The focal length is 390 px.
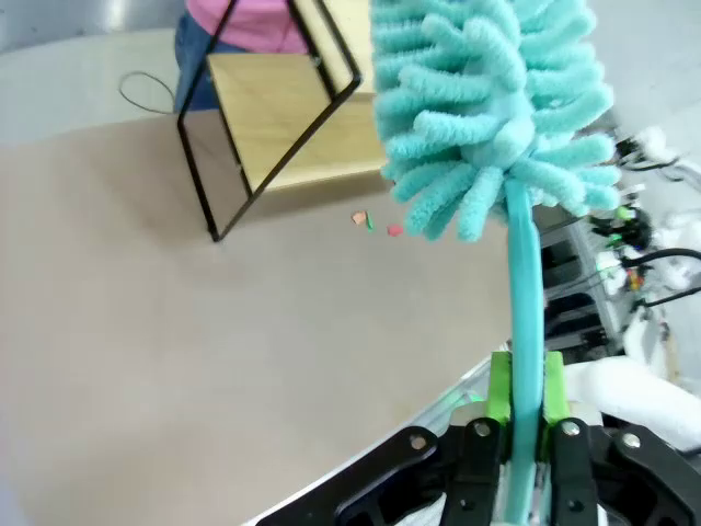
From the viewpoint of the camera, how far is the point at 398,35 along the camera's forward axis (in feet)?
0.396

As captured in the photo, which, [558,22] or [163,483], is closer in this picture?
[558,22]

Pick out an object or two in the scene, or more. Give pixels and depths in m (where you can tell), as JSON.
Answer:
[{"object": "duster", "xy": [482, 99], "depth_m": 0.112}, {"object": "shelf", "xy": [275, 99]}]

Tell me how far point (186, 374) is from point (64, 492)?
0.250m

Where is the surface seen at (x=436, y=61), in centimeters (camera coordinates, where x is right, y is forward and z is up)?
(2.6, 11.6, 7.4)

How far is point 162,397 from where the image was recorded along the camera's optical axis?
482mm

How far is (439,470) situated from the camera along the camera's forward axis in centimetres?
9.8

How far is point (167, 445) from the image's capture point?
0.460 metres

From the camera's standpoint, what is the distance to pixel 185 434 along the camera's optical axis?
1.604 ft

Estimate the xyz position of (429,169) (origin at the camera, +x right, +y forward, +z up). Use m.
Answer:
(0.024, 0.128, 0.038)

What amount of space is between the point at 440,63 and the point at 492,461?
0.122m

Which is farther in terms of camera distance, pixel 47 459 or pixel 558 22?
pixel 47 459

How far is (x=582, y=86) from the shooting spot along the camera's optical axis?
11.2cm

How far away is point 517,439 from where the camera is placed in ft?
0.356

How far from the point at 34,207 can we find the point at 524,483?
577 millimetres

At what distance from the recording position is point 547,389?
0.111 m

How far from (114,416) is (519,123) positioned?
20.38 inches
